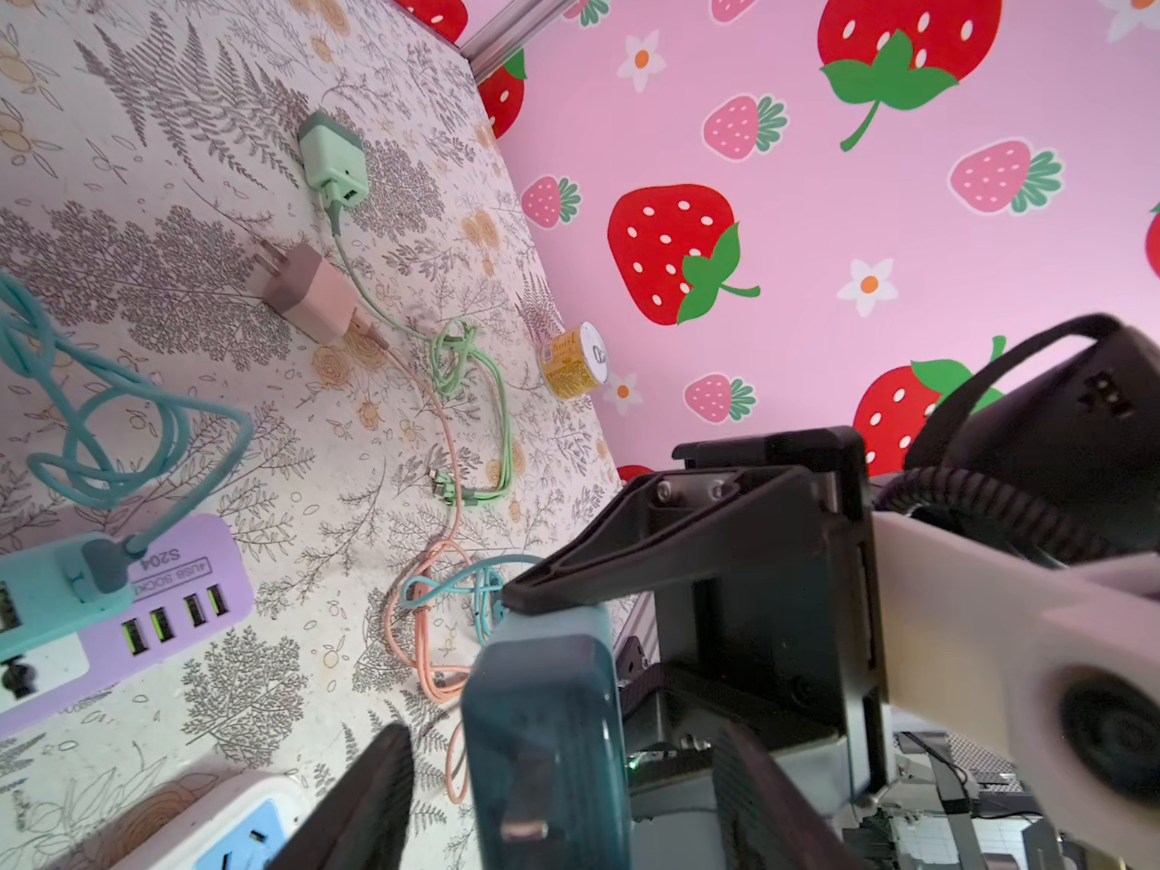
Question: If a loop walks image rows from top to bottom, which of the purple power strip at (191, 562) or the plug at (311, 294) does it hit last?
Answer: The purple power strip.

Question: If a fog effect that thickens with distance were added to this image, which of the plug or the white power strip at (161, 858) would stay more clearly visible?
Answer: The white power strip.

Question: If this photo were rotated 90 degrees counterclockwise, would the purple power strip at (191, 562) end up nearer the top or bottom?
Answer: Bottom.

